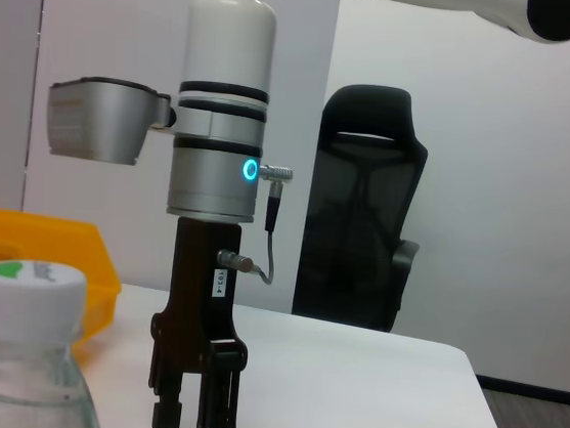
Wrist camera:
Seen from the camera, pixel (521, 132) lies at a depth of 2.45 m.
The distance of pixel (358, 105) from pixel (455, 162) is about 0.46 m.
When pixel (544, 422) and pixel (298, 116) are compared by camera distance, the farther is pixel (544, 422).
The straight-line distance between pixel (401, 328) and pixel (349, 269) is 0.42 m.
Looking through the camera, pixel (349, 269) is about 2.31 m away.
